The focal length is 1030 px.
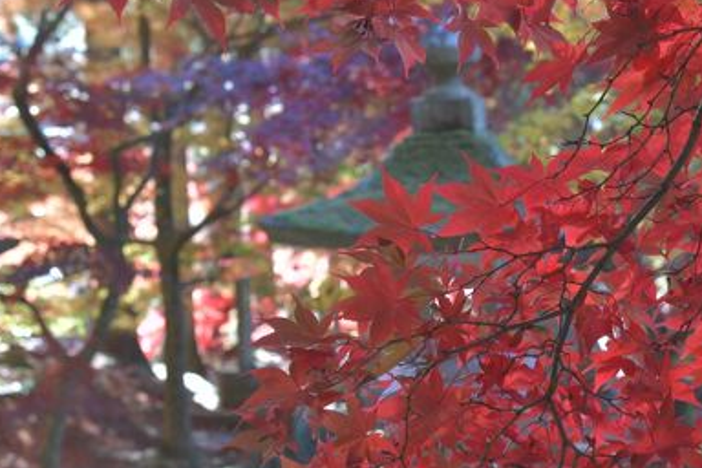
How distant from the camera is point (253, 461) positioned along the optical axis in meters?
8.53

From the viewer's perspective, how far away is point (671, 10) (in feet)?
4.95

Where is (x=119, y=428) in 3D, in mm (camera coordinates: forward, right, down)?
(9104, -2042, 1724)

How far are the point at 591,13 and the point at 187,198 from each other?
5045 mm

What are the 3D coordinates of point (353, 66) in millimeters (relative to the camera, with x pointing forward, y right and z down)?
(6839, 22, -1097)

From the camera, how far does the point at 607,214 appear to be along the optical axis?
152cm

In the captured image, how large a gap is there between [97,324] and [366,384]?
5.95 meters

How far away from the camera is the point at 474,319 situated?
137 cm

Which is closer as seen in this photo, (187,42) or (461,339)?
(461,339)

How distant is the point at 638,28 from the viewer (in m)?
1.44

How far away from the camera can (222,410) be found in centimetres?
1025

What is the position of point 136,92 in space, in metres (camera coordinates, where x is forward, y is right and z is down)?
(6.88, -1.40, -0.92)

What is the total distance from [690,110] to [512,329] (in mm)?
426

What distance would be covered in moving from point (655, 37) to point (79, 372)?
611cm

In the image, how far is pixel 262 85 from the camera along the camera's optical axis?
6896 millimetres

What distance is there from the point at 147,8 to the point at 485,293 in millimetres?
7441

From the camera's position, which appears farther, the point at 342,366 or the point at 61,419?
the point at 61,419

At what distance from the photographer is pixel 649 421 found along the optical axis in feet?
4.82

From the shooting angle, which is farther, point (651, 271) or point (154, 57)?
point (154, 57)

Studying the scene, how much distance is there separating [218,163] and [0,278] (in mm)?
1700

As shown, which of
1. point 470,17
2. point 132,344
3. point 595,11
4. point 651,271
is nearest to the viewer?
point 651,271

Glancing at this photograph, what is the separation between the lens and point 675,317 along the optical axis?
5.23 ft

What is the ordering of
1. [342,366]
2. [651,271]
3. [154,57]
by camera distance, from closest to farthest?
[342,366] → [651,271] → [154,57]
